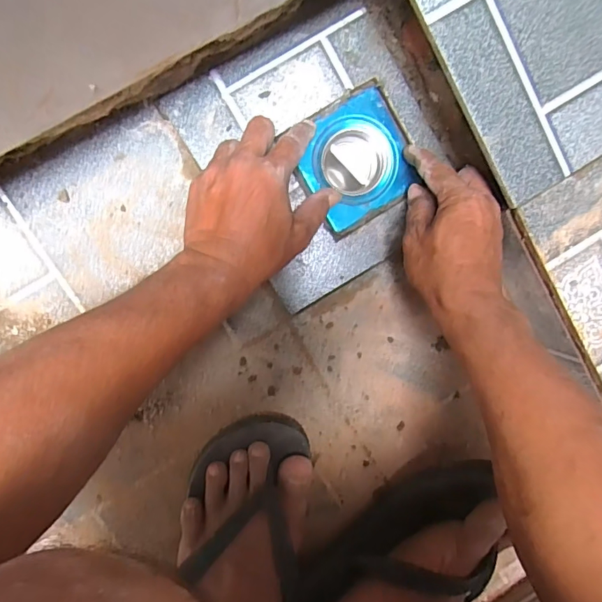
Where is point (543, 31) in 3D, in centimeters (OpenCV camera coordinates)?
(18.6, -20.7, 35.3)

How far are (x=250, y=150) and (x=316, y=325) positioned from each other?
17.5 centimetres

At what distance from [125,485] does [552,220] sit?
1.463 feet

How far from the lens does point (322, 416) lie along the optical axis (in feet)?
1.488

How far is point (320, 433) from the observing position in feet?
1.490

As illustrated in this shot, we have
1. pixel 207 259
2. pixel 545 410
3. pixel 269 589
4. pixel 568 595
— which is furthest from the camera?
pixel 269 589

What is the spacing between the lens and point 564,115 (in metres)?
0.364

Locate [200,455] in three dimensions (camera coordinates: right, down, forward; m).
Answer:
(-0.096, 0.147, 0.438)

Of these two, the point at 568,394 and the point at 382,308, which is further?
the point at 382,308

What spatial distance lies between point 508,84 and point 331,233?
0.614 feet

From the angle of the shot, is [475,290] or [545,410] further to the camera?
[475,290]

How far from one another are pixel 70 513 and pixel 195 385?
17.0 cm

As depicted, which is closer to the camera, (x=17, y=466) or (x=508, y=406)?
(x=17, y=466)

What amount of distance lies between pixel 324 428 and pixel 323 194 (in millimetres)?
225

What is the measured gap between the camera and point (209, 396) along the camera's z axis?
43.9 centimetres

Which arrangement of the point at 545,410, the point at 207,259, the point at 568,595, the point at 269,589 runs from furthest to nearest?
1. the point at 269,589
2. the point at 207,259
3. the point at 545,410
4. the point at 568,595

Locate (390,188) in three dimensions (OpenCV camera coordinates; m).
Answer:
(0.086, -0.108, 0.442)

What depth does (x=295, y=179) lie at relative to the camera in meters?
0.429

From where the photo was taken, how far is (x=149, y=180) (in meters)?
0.412

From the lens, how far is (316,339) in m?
0.447

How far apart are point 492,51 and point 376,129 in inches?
4.60

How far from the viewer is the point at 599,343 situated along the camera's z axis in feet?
1.266

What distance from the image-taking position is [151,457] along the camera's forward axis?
0.438 m
